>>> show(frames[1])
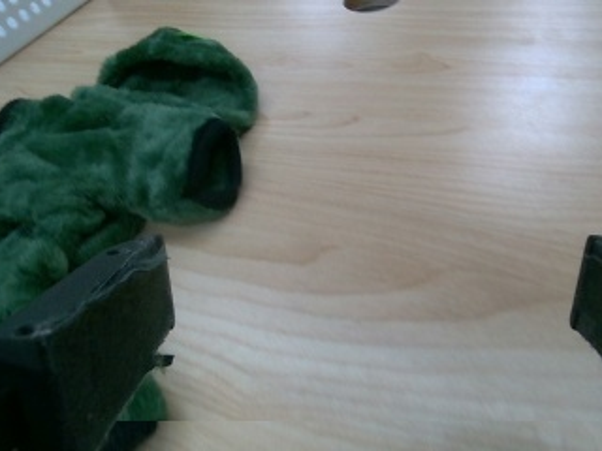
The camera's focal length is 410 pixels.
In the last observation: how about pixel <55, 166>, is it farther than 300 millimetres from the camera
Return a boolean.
false
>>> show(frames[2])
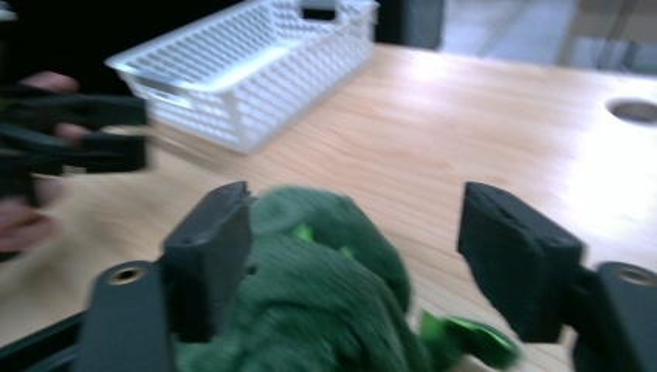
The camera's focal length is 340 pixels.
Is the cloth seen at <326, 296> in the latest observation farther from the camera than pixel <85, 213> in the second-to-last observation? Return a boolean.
false
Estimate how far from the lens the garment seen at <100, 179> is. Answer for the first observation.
222 millimetres
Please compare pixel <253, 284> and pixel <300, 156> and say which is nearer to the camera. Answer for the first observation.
pixel <253, 284>
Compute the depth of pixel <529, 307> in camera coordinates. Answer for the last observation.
69 millimetres
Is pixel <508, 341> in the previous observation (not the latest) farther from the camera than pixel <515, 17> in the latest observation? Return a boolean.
false
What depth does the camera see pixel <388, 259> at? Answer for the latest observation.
190 millimetres
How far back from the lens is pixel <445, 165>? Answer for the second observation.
312 millimetres
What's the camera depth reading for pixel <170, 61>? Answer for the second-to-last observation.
286 millimetres
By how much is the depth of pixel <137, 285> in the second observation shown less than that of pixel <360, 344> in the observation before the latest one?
102 millimetres
